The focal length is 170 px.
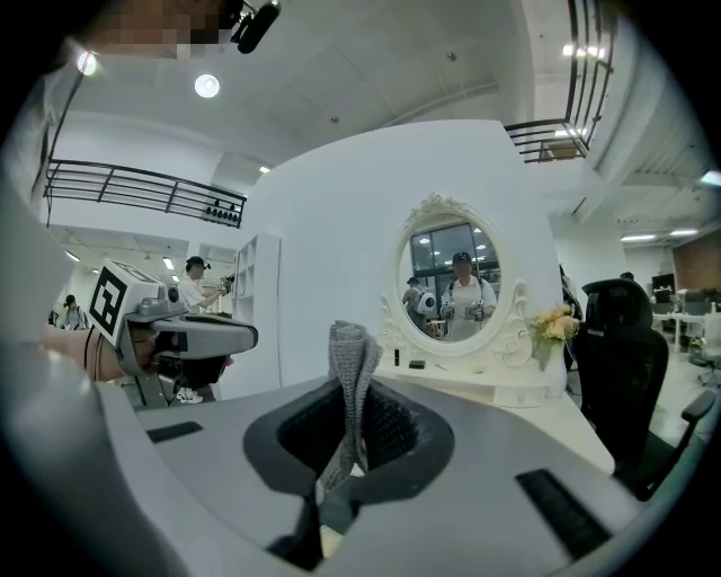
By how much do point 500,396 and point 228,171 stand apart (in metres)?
5.820

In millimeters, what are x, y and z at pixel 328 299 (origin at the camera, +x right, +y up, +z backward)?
(-192, -52, -1119)

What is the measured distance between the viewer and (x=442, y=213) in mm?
695

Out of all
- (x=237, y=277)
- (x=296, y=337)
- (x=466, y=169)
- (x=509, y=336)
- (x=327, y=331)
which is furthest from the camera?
(x=237, y=277)

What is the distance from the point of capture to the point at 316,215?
4.330ft

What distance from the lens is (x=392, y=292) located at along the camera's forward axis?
0.813 meters

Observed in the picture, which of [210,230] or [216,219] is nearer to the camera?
[210,230]

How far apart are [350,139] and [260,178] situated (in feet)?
8.707

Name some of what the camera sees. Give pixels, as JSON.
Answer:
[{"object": "grey knitted cloth", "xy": [353, 365]}, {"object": "mirror", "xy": [451, 282]}]

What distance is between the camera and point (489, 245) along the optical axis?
0.583 meters

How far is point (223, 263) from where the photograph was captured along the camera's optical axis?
2.840 meters

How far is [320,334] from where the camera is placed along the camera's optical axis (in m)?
1.145

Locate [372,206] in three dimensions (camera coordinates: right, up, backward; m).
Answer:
(0.090, 0.509, -0.960)

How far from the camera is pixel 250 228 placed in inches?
98.65

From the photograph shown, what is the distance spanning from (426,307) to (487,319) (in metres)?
0.262

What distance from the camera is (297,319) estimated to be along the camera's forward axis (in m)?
1.328

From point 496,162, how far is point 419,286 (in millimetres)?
703

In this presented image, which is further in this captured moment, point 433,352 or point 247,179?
point 247,179
